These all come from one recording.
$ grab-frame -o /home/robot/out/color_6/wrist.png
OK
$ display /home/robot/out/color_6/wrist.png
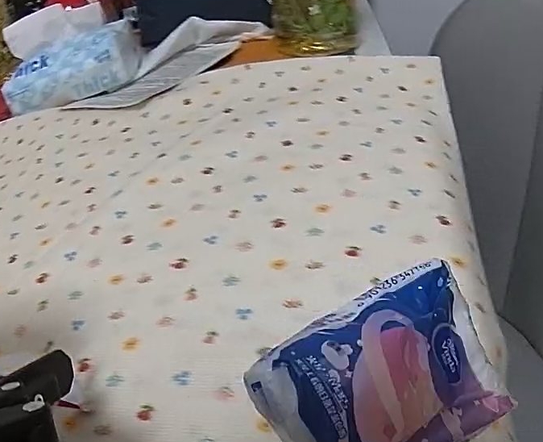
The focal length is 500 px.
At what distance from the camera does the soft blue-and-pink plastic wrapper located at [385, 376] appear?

Roughly 117 mm.

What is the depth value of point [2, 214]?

Roughly 347 mm.

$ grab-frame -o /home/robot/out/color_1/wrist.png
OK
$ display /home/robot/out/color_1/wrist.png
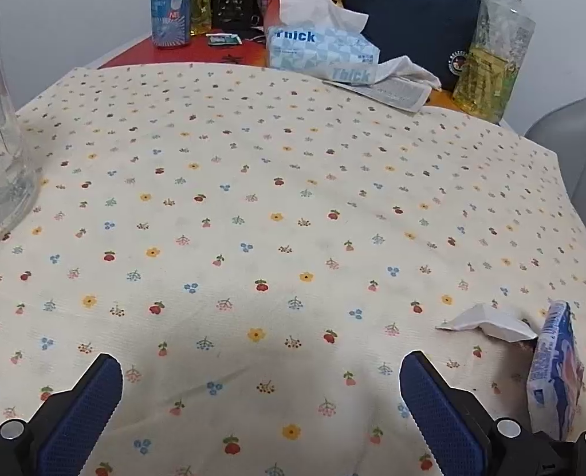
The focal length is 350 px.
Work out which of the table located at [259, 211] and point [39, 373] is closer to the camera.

Point [39, 373].

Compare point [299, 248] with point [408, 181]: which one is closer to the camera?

Point [299, 248].

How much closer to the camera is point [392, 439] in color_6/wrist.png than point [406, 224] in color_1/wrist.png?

128 mm.

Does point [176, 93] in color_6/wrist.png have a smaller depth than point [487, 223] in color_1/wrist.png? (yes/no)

No.

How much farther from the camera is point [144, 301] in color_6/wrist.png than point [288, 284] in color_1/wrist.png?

53 mm.

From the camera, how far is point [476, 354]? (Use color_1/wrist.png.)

Roughly 173 mm.

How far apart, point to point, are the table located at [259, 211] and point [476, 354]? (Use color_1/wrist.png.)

Roughly 160 mm.

